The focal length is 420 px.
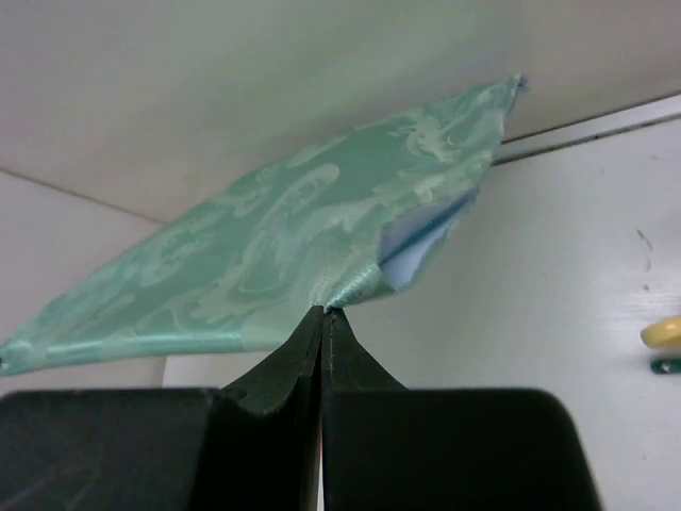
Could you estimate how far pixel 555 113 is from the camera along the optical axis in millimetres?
462

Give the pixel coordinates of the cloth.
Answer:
[288,257]

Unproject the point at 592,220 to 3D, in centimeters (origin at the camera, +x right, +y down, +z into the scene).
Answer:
(27.3, -4.1, 45.5)

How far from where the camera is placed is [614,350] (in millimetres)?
405

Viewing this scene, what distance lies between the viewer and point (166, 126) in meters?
0.54

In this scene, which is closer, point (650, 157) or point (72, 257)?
point (650, 157)

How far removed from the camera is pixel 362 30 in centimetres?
38.0

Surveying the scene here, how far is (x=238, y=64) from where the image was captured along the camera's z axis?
428mm

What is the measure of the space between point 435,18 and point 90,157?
1.717 feet

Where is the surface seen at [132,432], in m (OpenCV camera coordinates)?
(-0.016, 0.013, 0.032)

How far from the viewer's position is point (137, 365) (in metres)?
0.86

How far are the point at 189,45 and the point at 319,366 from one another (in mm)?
418

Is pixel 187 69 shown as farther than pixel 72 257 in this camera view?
No

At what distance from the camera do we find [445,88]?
1.449 feet

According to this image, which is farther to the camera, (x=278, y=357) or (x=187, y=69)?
(x=187, y=69)

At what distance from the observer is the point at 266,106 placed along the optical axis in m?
0.49

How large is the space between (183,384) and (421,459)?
881 millimetres

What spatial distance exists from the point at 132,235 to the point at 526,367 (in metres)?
0.79
